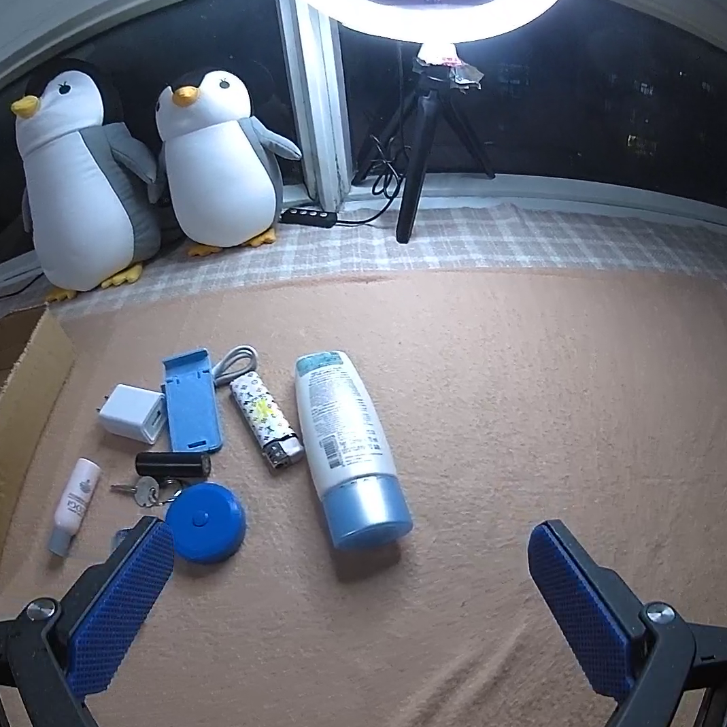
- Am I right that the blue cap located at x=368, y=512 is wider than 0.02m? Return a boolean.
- True
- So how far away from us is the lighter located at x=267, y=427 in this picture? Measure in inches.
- About 10.4in
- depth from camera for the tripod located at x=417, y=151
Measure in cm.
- About 36.6cm
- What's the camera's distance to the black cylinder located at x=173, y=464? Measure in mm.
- About 249mm
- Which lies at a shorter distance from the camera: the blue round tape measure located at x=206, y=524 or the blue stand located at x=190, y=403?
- The blue round tape measure
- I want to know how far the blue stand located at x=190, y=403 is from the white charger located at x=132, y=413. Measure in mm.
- About 43mm
